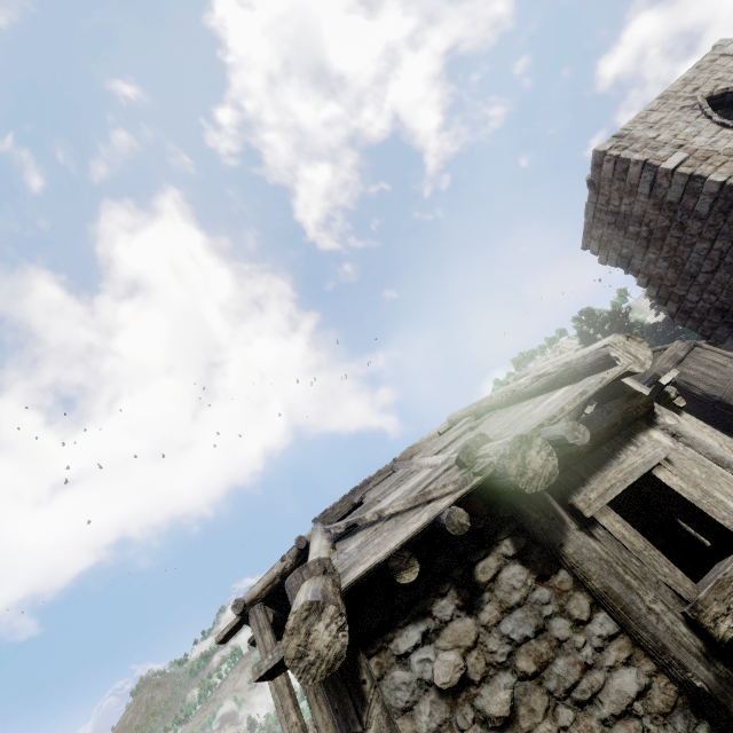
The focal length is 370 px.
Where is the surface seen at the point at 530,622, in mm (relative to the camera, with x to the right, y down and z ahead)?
(1556, 2423, 3469)

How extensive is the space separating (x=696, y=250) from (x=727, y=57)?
20.9ft

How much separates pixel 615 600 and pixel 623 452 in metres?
1.80

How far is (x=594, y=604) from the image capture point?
11.4 ft

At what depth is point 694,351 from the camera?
19.2 m

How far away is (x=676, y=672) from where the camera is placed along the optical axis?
3.00m

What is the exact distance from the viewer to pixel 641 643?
318cm

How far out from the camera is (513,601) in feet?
11.8

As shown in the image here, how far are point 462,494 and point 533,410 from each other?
2316 millimetres

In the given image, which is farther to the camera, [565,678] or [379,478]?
[379,478]

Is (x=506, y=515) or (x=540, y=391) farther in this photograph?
(x=540, y=391)

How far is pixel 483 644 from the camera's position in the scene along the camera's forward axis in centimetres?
343

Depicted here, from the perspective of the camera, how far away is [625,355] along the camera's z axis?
4.58 meters

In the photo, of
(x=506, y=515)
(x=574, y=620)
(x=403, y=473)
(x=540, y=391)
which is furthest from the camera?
(x=403, y=473)

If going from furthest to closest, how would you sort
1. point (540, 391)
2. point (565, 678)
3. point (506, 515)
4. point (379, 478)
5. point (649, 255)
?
1. point (649, 255)
2. point (379, 478)
3. point (540, 391)
4. point (506, 515)
5. point (565, 678)

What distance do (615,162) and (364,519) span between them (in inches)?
523

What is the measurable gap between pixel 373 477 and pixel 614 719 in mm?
6939

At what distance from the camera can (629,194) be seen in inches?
470

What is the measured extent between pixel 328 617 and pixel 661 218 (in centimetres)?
1461

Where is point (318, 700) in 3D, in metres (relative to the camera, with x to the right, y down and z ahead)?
(-1.15, 8.08, 8.87)

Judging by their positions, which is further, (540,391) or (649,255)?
(649,255)

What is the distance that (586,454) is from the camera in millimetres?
4562

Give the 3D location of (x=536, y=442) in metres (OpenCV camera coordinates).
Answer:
(1.75, 0.78, 3.77)
